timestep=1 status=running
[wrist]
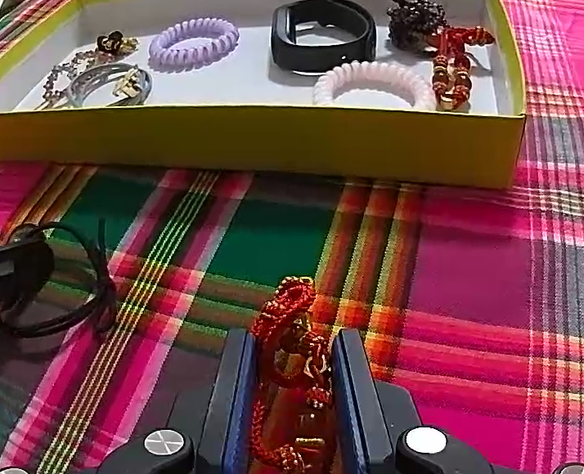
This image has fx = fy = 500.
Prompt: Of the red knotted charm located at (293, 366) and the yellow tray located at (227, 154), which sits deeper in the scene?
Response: The yellow tray.

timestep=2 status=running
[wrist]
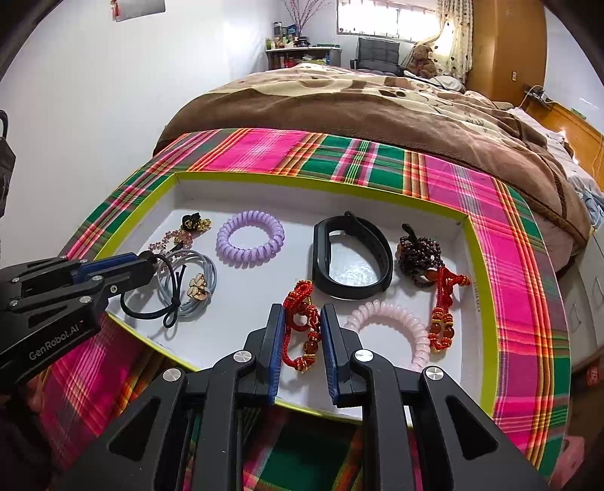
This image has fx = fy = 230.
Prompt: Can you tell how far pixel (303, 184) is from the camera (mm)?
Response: 181 mm.

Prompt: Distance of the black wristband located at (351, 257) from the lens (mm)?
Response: 164 mm.

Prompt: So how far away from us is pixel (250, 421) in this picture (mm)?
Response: 99 mm.

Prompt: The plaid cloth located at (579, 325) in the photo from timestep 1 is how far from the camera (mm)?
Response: 135 mm.

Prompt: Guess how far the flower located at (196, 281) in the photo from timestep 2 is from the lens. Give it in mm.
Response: 141 mm.

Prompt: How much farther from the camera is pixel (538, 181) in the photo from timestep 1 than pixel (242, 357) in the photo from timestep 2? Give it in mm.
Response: 99 mm.

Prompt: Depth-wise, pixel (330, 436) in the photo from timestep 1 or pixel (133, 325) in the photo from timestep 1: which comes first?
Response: Pixel (330, 436) in the photo from timestep 1.

